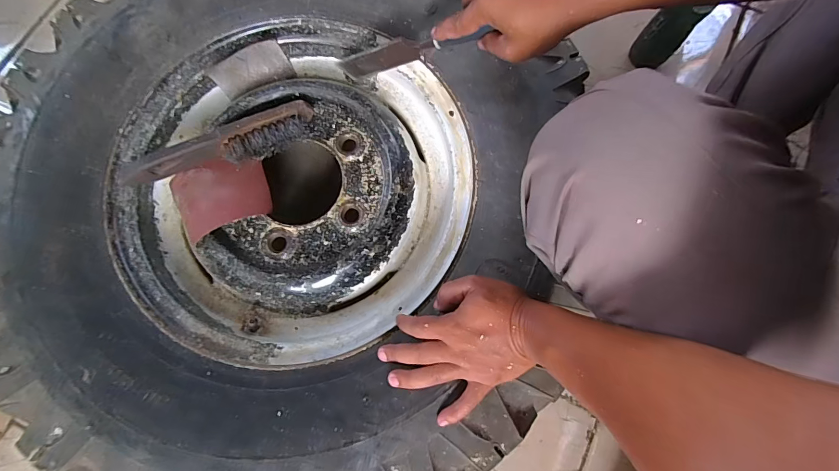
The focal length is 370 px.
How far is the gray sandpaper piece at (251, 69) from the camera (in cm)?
51.5
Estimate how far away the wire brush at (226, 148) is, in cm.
46.6
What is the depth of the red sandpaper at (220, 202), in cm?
46.6
